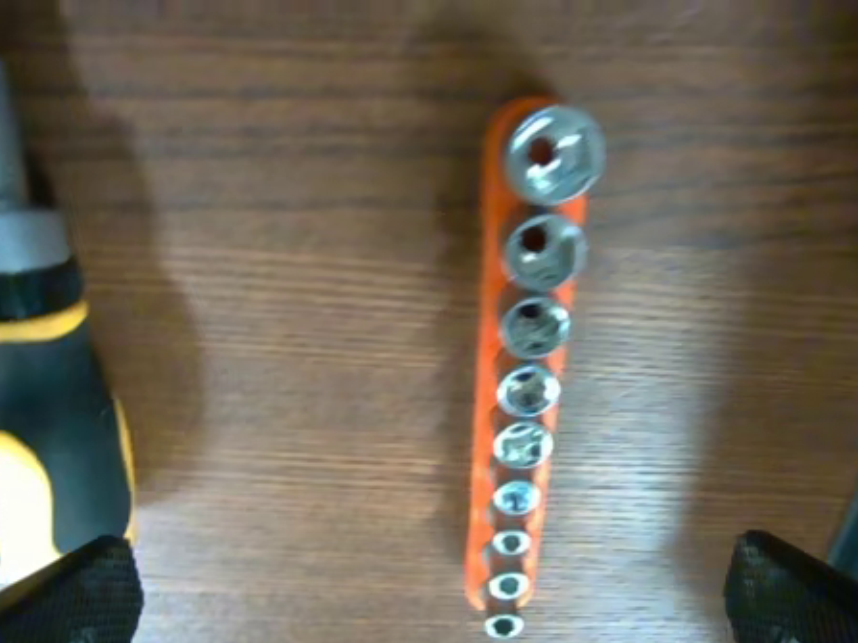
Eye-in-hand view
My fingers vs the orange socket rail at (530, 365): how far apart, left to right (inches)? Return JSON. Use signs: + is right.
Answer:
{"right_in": 0.7}
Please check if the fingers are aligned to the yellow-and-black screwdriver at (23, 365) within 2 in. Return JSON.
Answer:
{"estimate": false}
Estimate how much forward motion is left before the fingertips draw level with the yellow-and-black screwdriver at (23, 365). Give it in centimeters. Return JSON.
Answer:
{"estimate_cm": 2.9}
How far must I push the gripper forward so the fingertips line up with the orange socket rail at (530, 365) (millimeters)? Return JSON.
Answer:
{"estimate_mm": 35}
